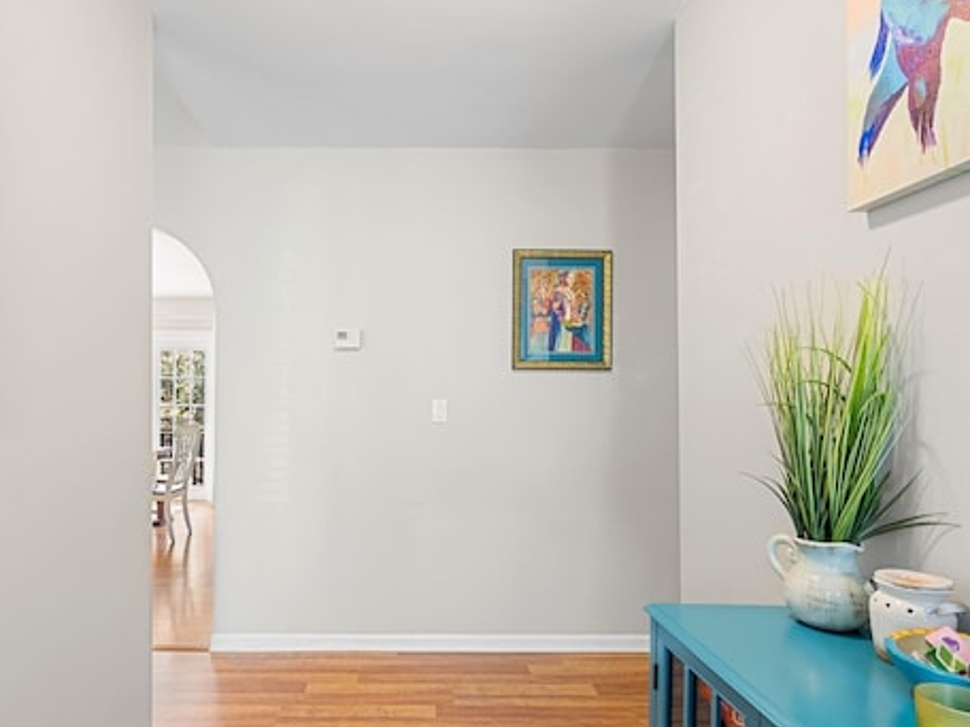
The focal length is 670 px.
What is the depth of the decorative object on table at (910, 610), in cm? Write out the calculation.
Edges: (867, 611), (964, 611)
True size ≈ 14.7 cm
Size in pixels = 964 − 867 = 97 px
Distance from the camera = focal length × true size ÷ size in pixels = 670 × 14.7 ÷ 97 = 101.5 cm
